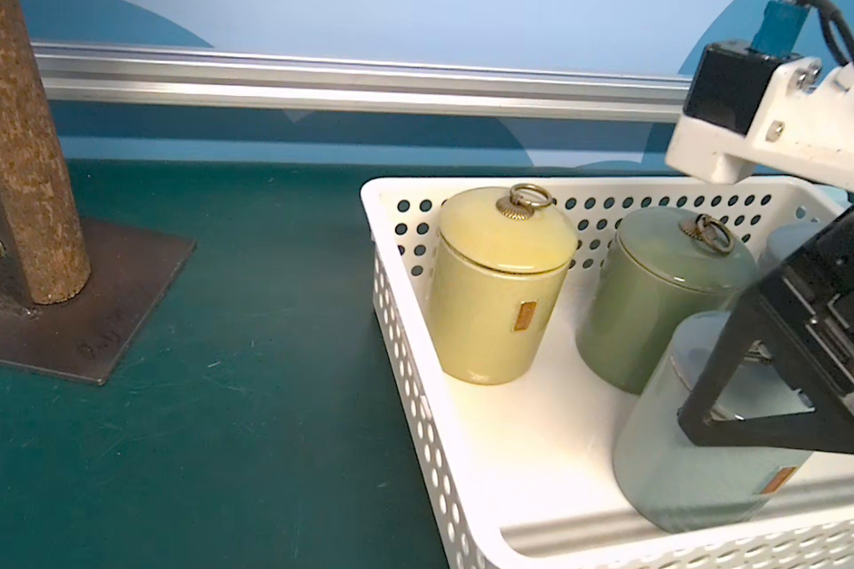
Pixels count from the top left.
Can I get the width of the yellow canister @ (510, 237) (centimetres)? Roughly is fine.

~7 centimetres

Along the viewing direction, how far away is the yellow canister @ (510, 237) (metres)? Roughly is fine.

~0.32 metres

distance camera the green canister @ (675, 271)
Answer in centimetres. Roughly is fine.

~32 centimetres

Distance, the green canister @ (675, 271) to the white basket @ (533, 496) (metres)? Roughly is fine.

~0.14 metres

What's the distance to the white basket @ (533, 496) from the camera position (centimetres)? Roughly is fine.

~32 centimetres

